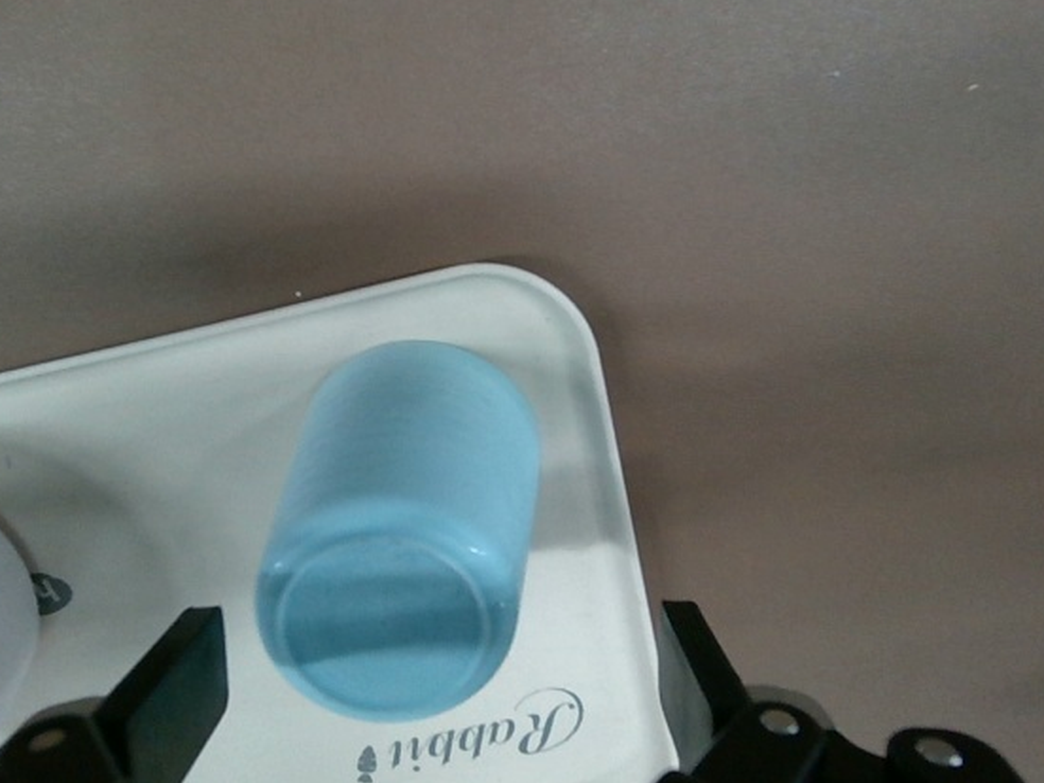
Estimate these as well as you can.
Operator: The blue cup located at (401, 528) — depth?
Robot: 14.3 cm.
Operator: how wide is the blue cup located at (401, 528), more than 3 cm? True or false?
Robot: true
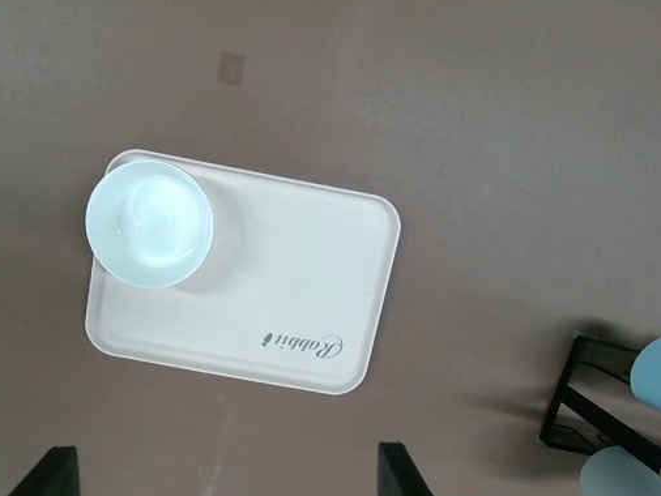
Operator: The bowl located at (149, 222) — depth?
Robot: 51.1 cm.
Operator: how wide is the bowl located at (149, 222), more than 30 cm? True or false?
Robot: false
